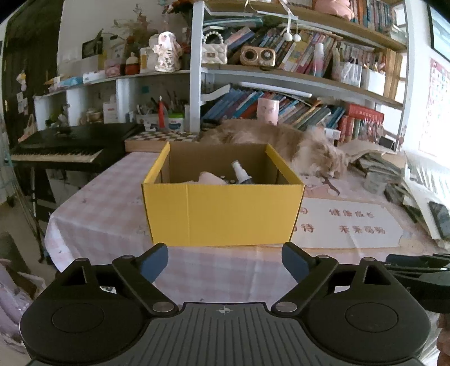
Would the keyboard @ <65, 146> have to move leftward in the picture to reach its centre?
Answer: no
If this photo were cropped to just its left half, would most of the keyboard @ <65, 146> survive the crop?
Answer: yes
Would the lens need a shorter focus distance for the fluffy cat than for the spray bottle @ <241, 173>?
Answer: no
